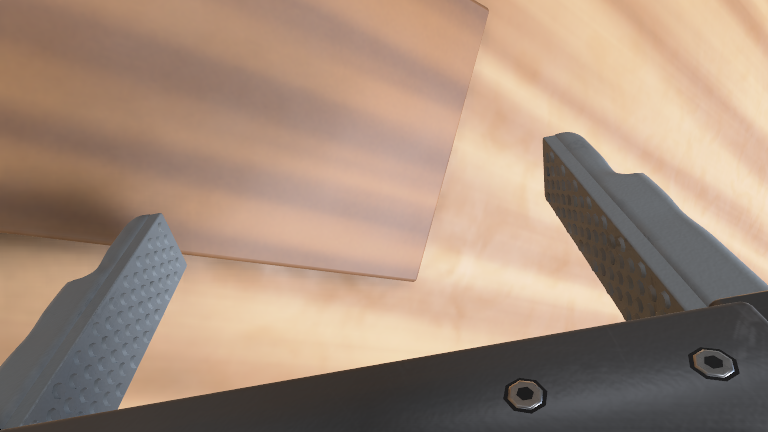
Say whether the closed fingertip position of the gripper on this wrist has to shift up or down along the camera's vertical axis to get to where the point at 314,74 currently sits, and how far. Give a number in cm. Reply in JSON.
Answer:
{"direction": "up", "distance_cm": 4.9}

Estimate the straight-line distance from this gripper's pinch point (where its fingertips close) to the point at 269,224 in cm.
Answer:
5.5

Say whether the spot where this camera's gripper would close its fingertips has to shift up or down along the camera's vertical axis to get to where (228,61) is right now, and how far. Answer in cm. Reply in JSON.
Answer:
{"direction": "up", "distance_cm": 4.9}

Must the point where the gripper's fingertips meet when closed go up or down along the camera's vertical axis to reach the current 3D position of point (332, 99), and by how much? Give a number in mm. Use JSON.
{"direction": "up", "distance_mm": 41}

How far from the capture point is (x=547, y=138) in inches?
5.59

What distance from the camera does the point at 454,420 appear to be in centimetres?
5.7

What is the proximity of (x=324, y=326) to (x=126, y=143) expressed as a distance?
0.113 metres

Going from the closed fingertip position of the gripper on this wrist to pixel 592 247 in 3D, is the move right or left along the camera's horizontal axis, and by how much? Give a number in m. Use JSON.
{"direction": "right", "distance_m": 0.056}

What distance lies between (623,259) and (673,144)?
1.003ft

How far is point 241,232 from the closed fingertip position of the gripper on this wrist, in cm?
5.8

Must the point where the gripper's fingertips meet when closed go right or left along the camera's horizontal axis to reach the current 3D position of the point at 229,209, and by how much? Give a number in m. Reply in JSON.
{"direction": "left", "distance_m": 0.047}

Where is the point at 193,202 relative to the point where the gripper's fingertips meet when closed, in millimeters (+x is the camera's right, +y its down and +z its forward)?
(-57, -1, 25)

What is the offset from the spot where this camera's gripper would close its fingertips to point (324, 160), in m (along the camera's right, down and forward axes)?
(-0.015, -0.018, 0.049)

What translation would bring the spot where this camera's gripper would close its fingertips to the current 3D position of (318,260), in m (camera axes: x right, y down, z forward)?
(-0.018, 0.022, 0.057)

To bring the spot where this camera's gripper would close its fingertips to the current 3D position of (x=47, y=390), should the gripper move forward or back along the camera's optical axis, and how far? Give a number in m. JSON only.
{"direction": "back", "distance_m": 0.058}

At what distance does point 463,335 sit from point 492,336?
0.92 inches

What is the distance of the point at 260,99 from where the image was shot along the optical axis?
18.3 centimetres

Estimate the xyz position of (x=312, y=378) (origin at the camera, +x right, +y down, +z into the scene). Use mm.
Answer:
(-9, 21, 66)

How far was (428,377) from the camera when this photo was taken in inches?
2.47

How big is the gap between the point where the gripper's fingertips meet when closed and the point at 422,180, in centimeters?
8.3
